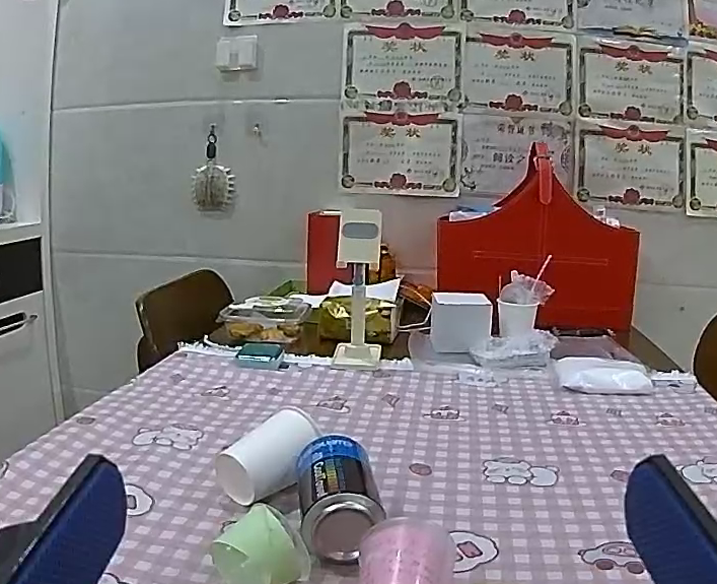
Depth order question: does the dark can at pixel <337, 498> come after the red bag at pixel <592, 276> going away from the camera?
no
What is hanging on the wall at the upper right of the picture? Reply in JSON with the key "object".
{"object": "award certificates"}
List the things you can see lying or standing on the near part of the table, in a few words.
White cup, dark can, green cup, pink cup
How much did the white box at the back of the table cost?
I can't tell the white box's price from a photo.
